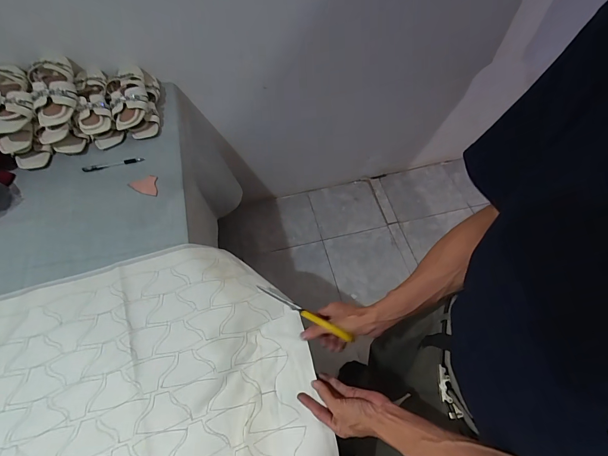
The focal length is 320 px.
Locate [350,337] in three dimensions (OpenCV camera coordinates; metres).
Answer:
(0.082, 0.193, 0.562)

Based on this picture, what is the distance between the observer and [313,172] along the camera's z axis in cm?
164.2

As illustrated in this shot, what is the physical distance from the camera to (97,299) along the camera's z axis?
0.680 m

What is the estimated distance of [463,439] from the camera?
0.394 metres

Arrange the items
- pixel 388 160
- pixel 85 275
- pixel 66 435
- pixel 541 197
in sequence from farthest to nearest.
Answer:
pixel 388 160 > pixel 85 275 > pixel 66 435 > pixel 541 197

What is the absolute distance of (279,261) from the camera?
5.026 ft

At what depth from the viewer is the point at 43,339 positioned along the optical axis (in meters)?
0.644

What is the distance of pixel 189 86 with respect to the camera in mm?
1010

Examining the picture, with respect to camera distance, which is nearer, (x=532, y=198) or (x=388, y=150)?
(x=532, y=198)

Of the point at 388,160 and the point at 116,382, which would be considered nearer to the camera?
the point at 116,382

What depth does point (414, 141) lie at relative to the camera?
67.48 inches

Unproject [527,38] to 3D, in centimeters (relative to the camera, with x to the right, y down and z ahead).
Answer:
(89.2, -75.9, 127.8)

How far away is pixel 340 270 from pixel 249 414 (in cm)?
102.4

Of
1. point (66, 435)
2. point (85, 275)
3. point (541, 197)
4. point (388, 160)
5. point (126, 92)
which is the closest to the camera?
point (541, 197)

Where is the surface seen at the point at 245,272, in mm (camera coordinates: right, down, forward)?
(-131, 100, 717)

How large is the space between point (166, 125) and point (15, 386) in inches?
27.54

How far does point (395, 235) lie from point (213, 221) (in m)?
0.912

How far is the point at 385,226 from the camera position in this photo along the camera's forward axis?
1.686 meters

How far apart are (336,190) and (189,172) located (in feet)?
2.987

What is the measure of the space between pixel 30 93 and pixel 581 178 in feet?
3.722

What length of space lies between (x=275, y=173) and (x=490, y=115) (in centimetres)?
118.2

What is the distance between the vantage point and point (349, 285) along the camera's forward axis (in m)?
1.495

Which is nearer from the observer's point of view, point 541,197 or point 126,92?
point 541,197
